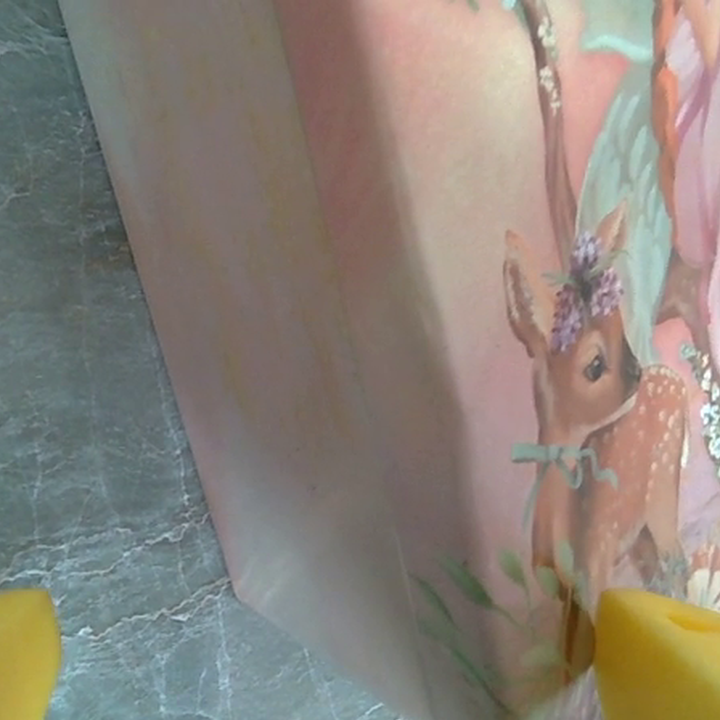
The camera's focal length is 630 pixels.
- How big a vertical shift, in the gripper's own frame, aims the gripper at the pink illustrated box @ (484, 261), in inches?
- Up: 2.1 inches.
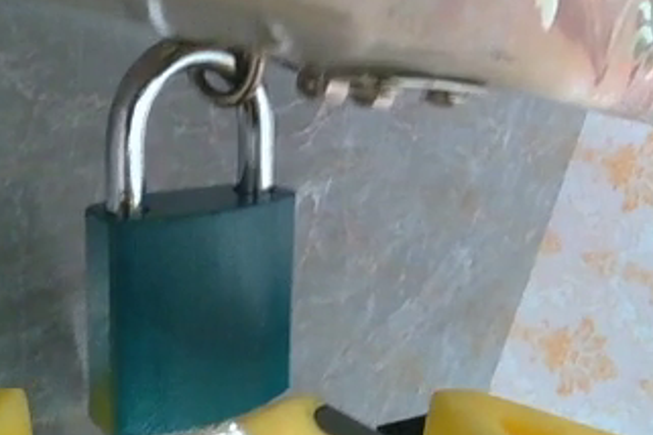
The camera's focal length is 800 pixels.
- How big a vertical shift, in the gripper's own frame, aims the gripper at the little teal padlock, in inches?
- Up: 0.9 inches.
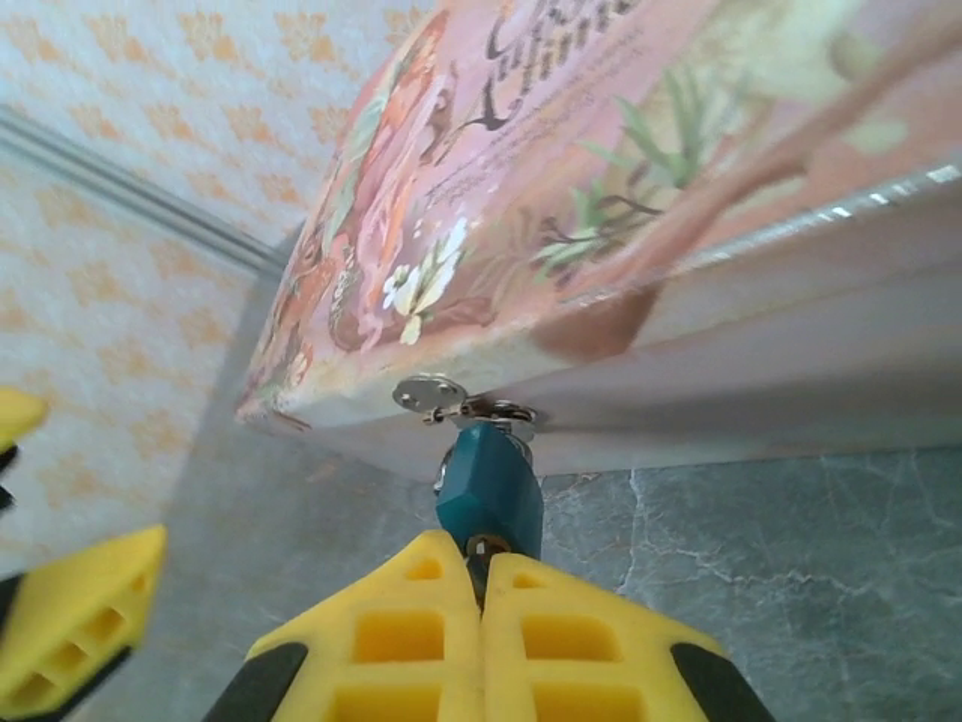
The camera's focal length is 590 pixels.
- How big a vertical shift, in the gripper's own frame, aims the gripper at the pink illustrated box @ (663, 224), in inches?
- Up: 2.1 inches.
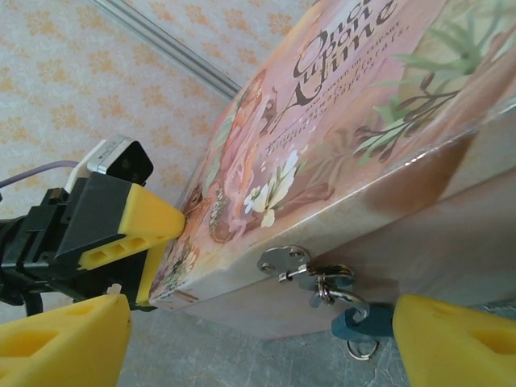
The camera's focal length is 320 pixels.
- How big a vertical shift, in the gripper's own frame, aims the gripper at the padlock @ (375, 326), in inches?
- Down: 1.4 inches.
